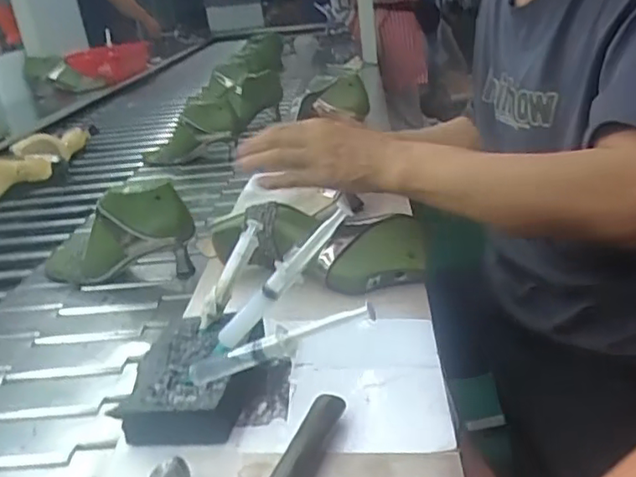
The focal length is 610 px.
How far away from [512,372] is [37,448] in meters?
0.540

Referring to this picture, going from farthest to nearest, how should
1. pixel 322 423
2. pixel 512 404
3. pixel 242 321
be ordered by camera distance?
pixel 512 404 > pixel 242 321 > pixel 322 423

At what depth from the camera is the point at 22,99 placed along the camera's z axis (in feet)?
7.173

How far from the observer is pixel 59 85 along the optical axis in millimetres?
2263

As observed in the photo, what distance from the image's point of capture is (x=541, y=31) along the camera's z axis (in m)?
0.714

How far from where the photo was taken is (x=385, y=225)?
650 mm

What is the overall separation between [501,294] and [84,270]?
0.574 m

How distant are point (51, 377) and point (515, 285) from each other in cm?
59.0

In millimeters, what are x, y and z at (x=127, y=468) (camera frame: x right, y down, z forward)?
(-137, 167, 458)

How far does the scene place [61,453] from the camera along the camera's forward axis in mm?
554

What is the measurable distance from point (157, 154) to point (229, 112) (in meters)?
0.231

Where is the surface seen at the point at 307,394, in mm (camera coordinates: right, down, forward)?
(-7, 124, 489)

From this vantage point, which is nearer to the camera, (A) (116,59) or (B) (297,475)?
(B) (297,475)

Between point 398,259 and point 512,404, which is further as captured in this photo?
point 512,404

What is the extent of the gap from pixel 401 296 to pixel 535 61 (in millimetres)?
355

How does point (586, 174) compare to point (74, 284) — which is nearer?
point (586, 174)

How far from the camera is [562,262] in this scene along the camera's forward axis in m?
0.800

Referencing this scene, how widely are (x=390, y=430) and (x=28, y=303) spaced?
1.889 feet

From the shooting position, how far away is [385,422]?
0.458 m

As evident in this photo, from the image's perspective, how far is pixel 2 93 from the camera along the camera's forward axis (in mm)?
2094

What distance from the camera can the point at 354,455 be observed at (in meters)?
0.424

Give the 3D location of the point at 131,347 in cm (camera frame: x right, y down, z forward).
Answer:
(-20.3, 12.0, 69.3)

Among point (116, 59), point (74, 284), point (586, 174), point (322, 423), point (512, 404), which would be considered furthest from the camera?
point (116, 59)
